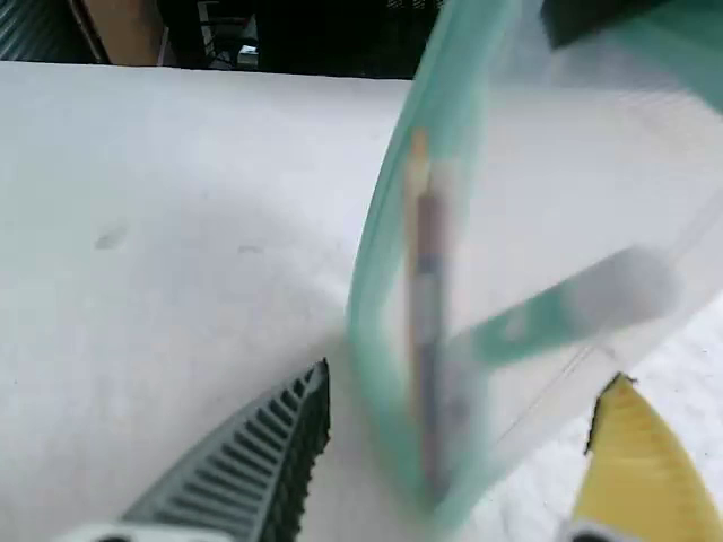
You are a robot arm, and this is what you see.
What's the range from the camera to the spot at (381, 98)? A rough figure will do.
19 inches
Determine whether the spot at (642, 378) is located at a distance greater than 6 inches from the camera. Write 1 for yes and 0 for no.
1
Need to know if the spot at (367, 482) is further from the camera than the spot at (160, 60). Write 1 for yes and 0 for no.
0
